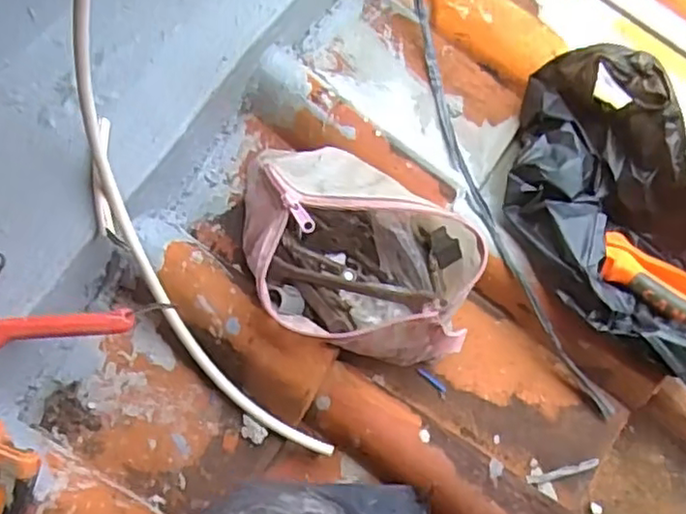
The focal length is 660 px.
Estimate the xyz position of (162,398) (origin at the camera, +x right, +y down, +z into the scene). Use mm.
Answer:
(-143, 112, 527)

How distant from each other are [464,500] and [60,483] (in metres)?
0.297

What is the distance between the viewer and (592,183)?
58.3cm

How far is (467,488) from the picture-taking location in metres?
0.507

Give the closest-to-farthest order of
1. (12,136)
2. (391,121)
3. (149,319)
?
(12,136), (149,319), (391,121)

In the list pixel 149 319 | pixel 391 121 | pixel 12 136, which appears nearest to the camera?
pixel 12 136

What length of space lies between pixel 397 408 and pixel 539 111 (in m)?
0.293

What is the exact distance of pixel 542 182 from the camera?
56.1 centimetres

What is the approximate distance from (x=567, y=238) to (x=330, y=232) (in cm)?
19.5

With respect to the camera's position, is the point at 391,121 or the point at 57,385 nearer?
the point at 57,385

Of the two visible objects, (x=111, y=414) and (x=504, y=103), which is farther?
(x=504, y=103)

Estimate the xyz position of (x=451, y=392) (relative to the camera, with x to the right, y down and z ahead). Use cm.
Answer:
(9.5, 11.9, 57.1)

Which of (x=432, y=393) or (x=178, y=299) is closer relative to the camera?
(x=178, y=299)

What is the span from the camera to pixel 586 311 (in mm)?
536

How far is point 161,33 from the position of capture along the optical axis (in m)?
0.515

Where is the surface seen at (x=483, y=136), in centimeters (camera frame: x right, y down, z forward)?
(13.3, -11.4, 61.8)

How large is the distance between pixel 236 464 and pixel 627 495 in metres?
0.349

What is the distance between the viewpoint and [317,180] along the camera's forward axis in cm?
50.6

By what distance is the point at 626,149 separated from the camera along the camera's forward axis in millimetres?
571

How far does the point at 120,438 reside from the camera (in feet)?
1.687

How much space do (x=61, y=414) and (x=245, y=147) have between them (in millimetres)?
263

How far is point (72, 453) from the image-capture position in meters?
0.505

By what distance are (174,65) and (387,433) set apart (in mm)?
330
